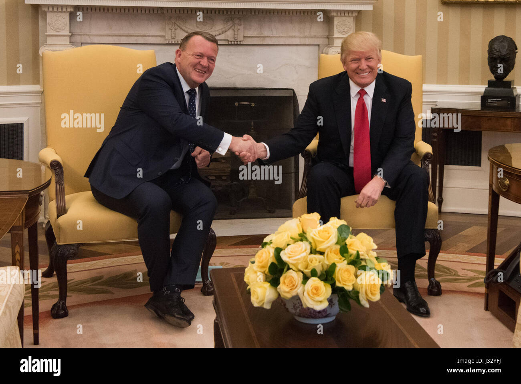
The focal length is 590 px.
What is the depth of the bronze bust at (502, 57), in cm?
399.2
